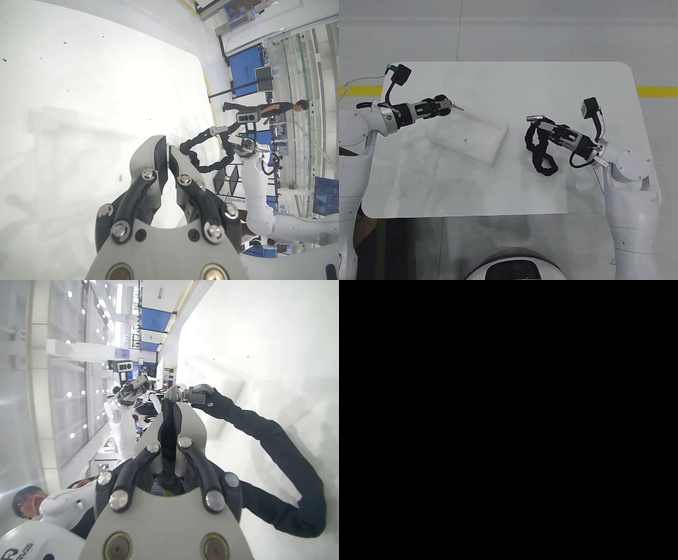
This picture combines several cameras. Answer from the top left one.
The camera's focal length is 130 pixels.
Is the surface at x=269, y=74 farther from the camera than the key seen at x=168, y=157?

Yes

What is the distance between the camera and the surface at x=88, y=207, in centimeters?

21.2 centimeters

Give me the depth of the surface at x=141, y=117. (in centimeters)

33.2 centimeters

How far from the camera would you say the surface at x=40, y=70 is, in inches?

7.1 inches

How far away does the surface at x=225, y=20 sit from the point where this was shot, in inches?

125.6 inches

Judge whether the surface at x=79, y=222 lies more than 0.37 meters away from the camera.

No

